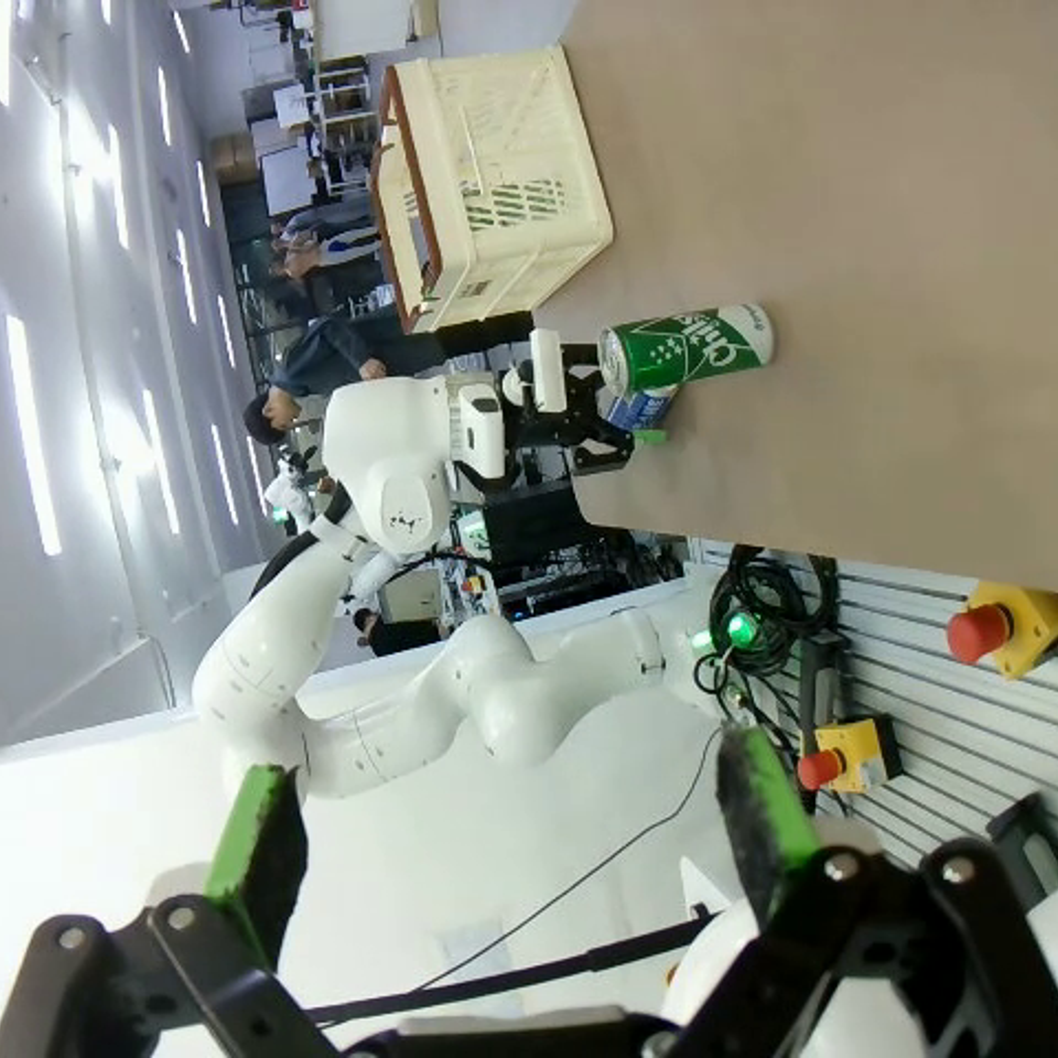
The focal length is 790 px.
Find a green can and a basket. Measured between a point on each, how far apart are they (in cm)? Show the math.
Green can: at (668, 351), depth ~ 57.8 cm
Basket: at (488, 199), depth ~ 78.5 cm
Gap across the image ~ 26.5 cm
Depth gap = 78.5 - 57.8 = 20.7 cm
Total distance = sqrt(gap across the image**2 + depth gap**2) = sqrt(26.5**2 + 20.7**2) = 33.6 cm
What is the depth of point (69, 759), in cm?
192.1
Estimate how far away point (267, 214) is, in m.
5.89
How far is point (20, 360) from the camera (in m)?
3.02
